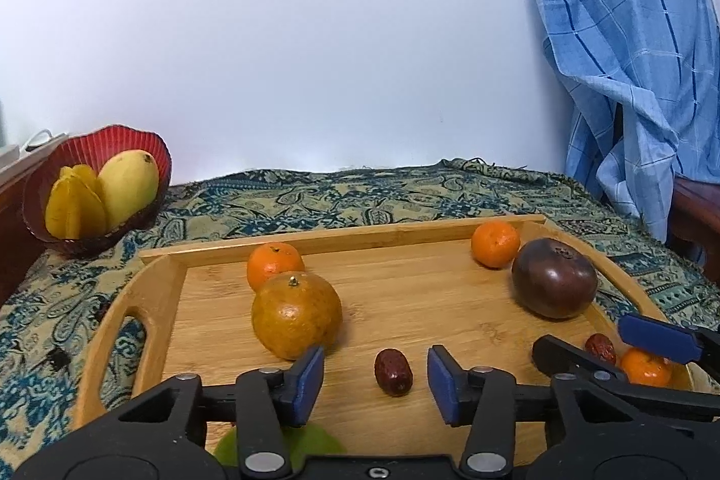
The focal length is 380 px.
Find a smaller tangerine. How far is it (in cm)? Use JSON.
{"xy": [275, 261], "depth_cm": 24.6}
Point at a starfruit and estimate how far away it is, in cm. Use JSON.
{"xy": [74, 206], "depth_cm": 29.4}
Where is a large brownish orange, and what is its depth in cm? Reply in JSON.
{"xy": [295, 315], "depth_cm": 19.3}
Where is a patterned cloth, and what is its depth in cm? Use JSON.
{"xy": [329, 195], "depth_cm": 45.7}
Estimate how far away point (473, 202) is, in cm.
45.1
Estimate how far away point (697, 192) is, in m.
0.531
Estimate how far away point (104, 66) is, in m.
0.449
